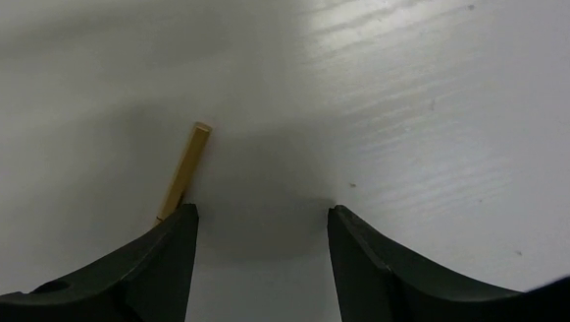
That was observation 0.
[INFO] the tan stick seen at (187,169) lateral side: left
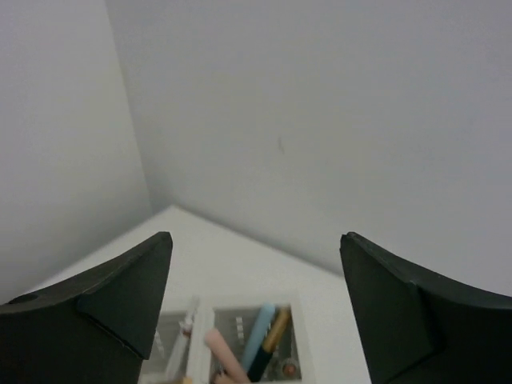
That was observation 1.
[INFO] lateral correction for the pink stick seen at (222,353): left
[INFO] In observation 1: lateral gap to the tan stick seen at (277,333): 0.7 inches right
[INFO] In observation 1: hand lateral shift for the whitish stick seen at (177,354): 2.9 inches left
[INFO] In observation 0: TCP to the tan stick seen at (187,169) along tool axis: 0.4 inches
